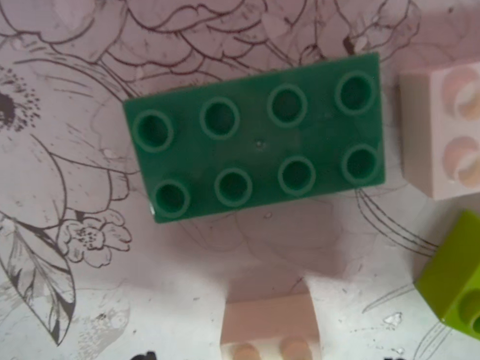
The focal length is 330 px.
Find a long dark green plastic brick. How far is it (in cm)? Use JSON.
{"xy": [275, 137], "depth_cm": 8.3}
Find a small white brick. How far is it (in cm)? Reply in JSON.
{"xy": [478, 110], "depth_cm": 7.8}
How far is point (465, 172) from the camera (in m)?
0.087
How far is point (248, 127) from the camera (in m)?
0.082
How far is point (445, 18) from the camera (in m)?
0.094
